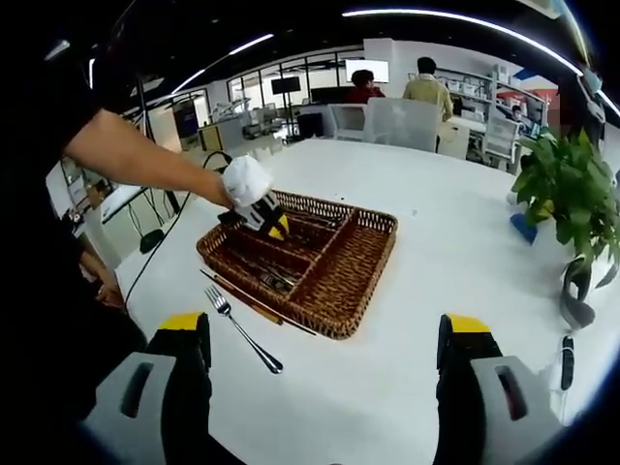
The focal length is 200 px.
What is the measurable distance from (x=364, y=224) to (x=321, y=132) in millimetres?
4370

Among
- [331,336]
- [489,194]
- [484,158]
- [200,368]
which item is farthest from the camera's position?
[484,158]

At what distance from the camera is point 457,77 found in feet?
9.594

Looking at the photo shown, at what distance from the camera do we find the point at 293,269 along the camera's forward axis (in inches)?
14.39

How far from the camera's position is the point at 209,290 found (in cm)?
34.5

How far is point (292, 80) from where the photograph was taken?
3.537 meters

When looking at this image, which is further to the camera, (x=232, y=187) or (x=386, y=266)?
(x=386, y=266)

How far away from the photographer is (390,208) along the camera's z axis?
54.0 cm

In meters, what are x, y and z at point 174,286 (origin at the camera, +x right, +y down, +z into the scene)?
(-0.323, 0.133, 0.353)

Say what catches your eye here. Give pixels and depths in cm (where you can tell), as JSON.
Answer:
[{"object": "knife", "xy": [254, 300], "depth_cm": 32.5}, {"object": "potted plant", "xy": [572, 189]}, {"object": "basket", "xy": [354, 283], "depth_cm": 33.8}]

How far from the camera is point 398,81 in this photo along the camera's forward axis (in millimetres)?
3623

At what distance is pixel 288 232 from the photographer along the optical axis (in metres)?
0.439

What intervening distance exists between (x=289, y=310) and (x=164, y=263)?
38.9cm

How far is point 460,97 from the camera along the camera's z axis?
318.0cm

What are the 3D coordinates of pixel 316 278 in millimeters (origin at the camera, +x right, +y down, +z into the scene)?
(-8, 88, 338)

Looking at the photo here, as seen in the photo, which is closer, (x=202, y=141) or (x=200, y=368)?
(x=200, y=368)

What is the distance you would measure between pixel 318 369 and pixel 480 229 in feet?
1.689

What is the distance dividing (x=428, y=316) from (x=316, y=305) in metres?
0.185
